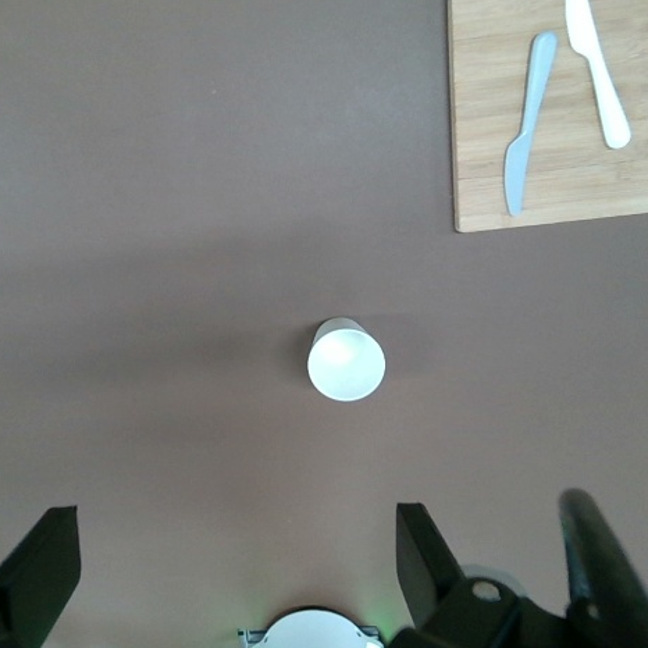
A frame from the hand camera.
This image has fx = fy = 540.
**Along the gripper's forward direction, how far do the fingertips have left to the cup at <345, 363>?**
375 millimetres ahead.

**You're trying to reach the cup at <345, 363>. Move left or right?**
Pretty sure it's right.

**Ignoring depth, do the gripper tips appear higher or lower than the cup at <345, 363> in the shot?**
The gripper tips are lower in the shot.

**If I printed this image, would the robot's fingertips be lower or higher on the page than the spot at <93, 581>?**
The robot's fingertips are higher in the image.

